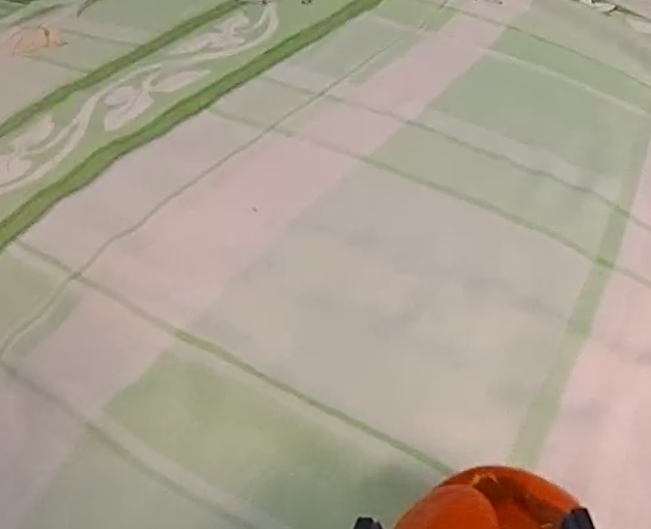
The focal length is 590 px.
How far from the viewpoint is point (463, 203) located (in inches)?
10.01

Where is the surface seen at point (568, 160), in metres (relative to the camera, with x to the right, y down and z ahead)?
(0.122, -0.057, 0.287)

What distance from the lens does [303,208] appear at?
247 mm

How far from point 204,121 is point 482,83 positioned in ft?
0.536

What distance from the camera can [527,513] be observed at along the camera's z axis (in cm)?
10.9

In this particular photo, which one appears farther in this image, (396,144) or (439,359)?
(396,144)

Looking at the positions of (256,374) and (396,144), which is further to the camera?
(396,144)

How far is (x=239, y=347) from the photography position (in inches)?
7.57

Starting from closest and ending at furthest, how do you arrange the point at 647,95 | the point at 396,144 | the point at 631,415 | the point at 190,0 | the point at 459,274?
the point at 631,415 → the point at 459,274 → the point at 396,144 → the point at 647,95 → the point at 190,0

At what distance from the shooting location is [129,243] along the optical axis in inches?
9.05

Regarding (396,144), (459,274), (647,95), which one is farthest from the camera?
(647,95)

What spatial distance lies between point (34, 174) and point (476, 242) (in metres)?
0.211

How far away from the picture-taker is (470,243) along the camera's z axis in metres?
0.235

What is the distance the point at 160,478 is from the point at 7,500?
50 millimetres

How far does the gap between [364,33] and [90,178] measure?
21.3 centimetres

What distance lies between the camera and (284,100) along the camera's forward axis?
0.316m

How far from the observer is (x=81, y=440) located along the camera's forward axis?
0.164 m

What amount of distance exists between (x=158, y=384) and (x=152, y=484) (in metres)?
0.034

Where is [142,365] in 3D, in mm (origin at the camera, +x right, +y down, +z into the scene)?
(-61, 30, 186)

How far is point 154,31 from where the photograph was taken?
15.48 inches

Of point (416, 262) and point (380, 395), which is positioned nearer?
point (380, 395)

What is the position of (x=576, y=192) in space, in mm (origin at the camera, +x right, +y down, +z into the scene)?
(118, -38, 267)

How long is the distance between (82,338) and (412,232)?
132 millimetres
